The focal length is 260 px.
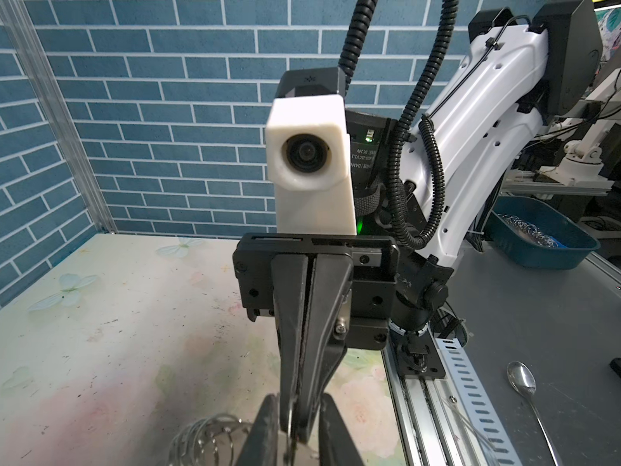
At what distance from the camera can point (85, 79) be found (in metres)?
0.553

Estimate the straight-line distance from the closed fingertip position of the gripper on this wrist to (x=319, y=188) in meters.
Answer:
0.082

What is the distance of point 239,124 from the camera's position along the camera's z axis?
1.921ft

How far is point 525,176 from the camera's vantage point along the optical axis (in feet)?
3.626

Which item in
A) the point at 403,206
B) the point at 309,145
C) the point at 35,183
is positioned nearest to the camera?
the point at 309,145

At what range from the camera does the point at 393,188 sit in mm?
220

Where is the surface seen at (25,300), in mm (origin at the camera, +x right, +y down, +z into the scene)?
(-544, 120, 462)

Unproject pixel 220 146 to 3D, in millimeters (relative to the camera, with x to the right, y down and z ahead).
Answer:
(-211, -185, 609)

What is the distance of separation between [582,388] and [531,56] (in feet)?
1.444

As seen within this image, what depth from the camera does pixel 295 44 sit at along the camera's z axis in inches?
20.29

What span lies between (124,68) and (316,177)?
64.4cm

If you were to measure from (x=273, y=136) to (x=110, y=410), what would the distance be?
16.40 inches

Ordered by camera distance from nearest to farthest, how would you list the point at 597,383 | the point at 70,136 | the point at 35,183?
the point at 597,383 < the point at 35,183 < the point at 70,136

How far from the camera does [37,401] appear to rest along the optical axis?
0.322m

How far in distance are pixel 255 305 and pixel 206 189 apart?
563 millimetres

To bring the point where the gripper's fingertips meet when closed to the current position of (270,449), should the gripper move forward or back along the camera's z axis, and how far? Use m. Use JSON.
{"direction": "back", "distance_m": 0.022}

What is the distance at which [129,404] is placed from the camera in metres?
0.328

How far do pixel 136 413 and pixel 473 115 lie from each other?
1.687 feet

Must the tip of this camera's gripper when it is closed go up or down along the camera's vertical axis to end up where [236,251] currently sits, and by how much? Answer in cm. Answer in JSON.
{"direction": "up", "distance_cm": 4.5}

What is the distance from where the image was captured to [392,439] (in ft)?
1.056

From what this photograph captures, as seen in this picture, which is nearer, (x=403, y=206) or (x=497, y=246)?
(x=403, y=206)

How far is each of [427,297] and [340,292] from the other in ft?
0.992

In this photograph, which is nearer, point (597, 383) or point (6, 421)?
point (6, 421)

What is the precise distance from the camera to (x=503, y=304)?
0.535m

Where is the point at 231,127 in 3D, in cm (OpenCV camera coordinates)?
(-17.7, -21.9, 59.0)

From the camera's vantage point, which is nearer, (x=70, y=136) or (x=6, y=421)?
(x=6, y=421)

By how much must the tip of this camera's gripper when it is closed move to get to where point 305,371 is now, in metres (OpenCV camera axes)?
(0.003, -0.001, 0.016)
